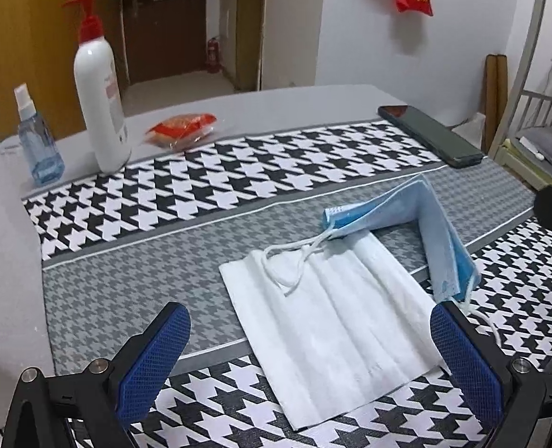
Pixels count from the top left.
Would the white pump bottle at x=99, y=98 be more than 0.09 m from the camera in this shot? Yes
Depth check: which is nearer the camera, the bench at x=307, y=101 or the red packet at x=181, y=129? red packet
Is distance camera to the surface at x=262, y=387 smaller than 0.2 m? Yes
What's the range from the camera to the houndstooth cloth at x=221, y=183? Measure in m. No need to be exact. 0.27
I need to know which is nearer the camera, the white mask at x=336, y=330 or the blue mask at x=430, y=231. white mask
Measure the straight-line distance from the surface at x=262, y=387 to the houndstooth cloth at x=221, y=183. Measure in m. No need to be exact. 0.19
